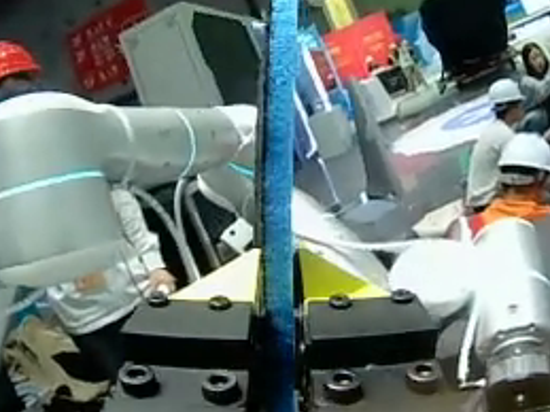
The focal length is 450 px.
[request] Pixel <470, 39> and pixel <247, 156>: which of them is farther from the lens?
[reply] Pixel <470, 39>
[request] How far does pixel <364, 43> lie from the point of view of this shot?
[reply] 7.26 m
[request] Pixel <58, 132> is less than 0.24 m from camera, true? Return a boolean.
[reply] False
[request] how much further back is pixel <434, 22> compared to pixel <434, 302>
[reply] 5.56 m
[request] What is the distance between the camera and pixel <362, 60>?
[reply] 7.31 m
[request] how far pixel <364, 43> from pixel <470, 39>
[reply] 1.97 m
[request] Estimate, in the real 3D scene, the distance from pixel <58, 132> to pixel <247, 156>.
[reply] 0.35 m
